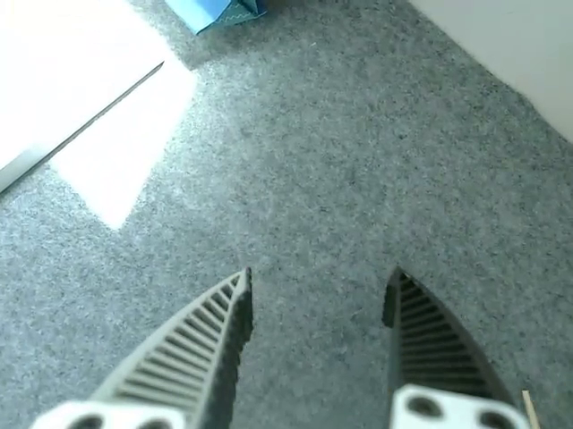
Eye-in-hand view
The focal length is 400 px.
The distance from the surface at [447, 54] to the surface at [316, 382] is 324 mm.
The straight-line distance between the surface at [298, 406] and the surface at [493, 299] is 177 mm.
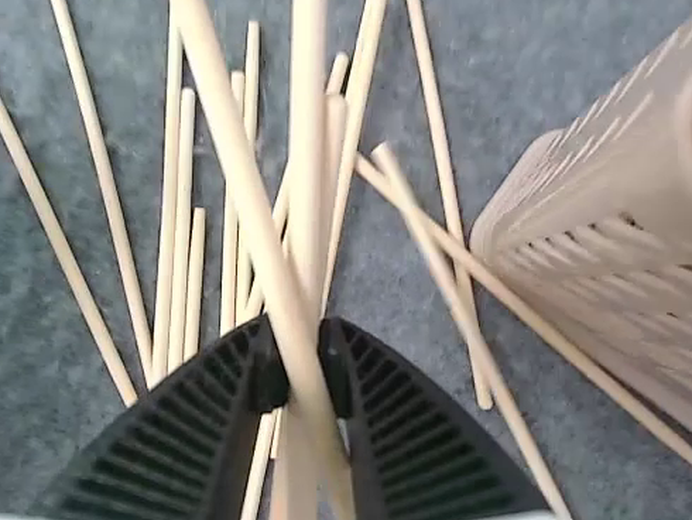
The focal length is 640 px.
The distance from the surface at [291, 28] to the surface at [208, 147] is 61 mm.
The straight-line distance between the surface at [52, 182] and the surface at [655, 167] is 226 mm.
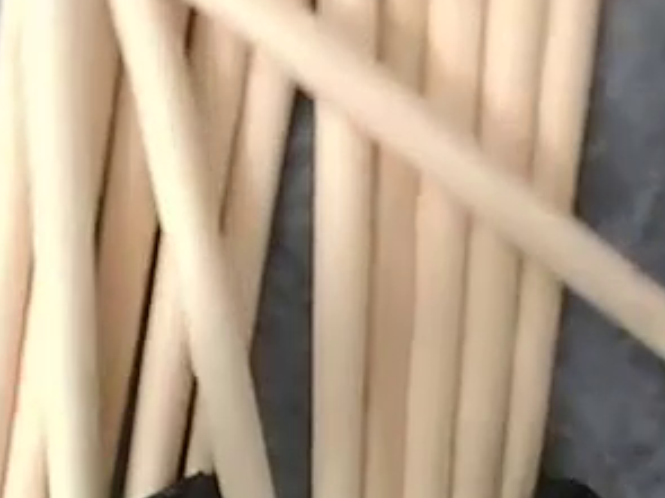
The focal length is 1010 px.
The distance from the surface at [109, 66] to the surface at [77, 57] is 4 mm.
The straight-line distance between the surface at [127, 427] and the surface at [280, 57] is 47 mm.
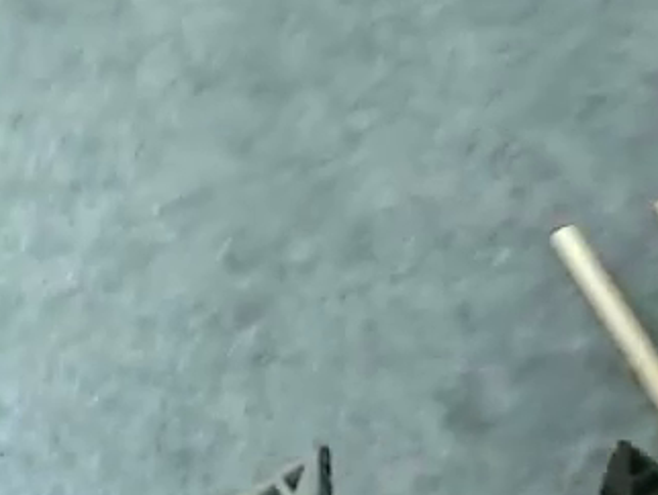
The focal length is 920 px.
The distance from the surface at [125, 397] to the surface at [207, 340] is 28 mm.
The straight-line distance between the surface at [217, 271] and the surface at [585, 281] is 106 mm.
